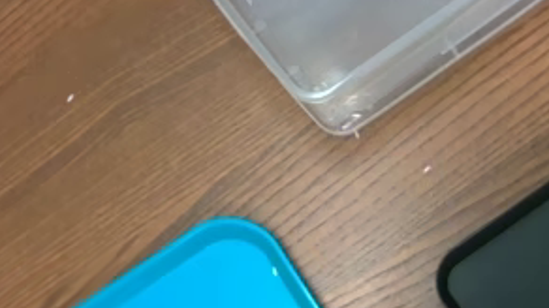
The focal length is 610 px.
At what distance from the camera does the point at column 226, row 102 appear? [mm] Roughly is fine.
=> The depth is 495 millimetres.
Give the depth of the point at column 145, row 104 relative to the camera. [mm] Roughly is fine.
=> Its depth is about 510 millimetres.
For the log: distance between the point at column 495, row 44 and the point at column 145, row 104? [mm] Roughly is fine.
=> It's about 278 millimetres.
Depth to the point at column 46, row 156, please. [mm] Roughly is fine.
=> Maybe 519 millimetres.
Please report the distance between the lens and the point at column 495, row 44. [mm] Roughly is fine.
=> The camera is 459 millimetres from the point at column 495, row 44.
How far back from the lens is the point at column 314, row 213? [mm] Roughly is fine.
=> Its depth is about 458 millimetres.
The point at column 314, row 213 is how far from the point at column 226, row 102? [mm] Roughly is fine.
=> Approximately 115 millimetres.
